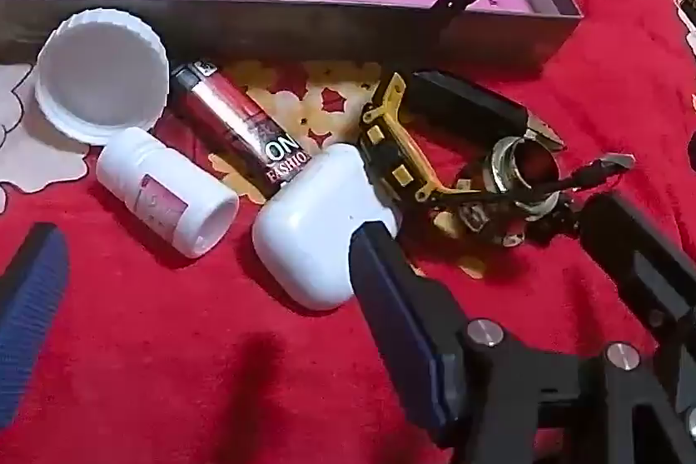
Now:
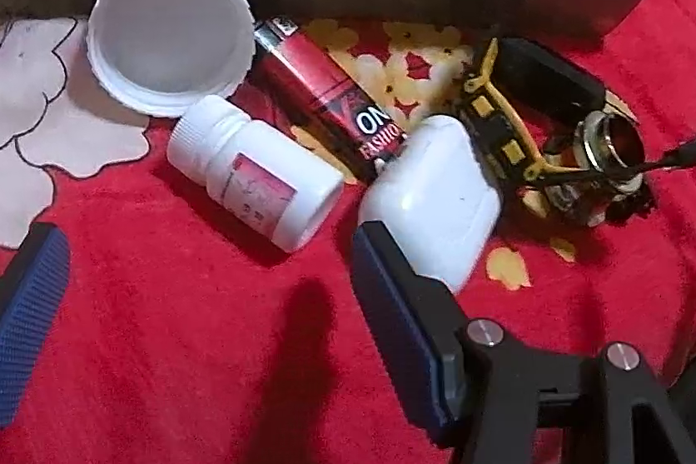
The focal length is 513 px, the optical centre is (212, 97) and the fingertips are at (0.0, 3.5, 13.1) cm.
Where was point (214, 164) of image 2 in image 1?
[129, 183]
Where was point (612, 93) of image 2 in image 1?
[537, 119]
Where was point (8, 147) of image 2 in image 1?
out of view
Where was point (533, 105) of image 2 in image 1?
[454, 132]
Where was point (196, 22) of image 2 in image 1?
[120, 68]
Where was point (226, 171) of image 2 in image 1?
[137, 188]
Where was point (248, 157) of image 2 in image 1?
[153, 177]
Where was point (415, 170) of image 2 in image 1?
[306, 191]
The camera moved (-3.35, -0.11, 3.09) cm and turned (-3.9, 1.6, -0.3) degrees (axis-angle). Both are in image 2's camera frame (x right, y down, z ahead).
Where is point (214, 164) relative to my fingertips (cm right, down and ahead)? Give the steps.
Same point in image 1: (129, 183)
Lens distortion: small
Corrected for the turn = (129, 183) rotated by (3.9, -1.6, 0.3) degrees = (115, 147)
Parallax in x = 115 - 214 = -99 px
Pixels from centre = 115 - 212 = -97 px
Depth = (focal length * move right - pixels from centre * move ahead) / parallax = (513 * (-3.35) - (-97) * 3.09) / (-99) = (-1718.55 - (-299.73)) / (-99) = -1418.82 / (-99) = 14.3 cm
Right of the camera = (x - centre x) * depth / focal length = (214 - 212) * 14.3 / 513 = 0.1 cm
Down from the camera = (y - centre y) * depth / focal length = (164 - 97) * 14.3 / 513 = 1.9 cm
From the fingertips = (right, down, depth) - fingertips = (0.1, 1.9, 14.3) - (0.0, 3.5, 13.1) = (0.1, -1.6, 1.2) cm
Between the fingers? no
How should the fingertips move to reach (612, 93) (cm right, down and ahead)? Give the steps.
Same point in image 1: (537, 119)
Lens distortion: too large to triangulate
Depth by eye ~ 17.7 cm
Right of the camera ~ 17.8 cm
Down from the camera ~ -0.2 cm
From the fingertips = (right, down, depth) - fingertips = (17.8, -0.2, 17.7) - (0.0, 3.5, 13.1) = (17.8, -3.7, 4.6) cm
Between the fingers? no
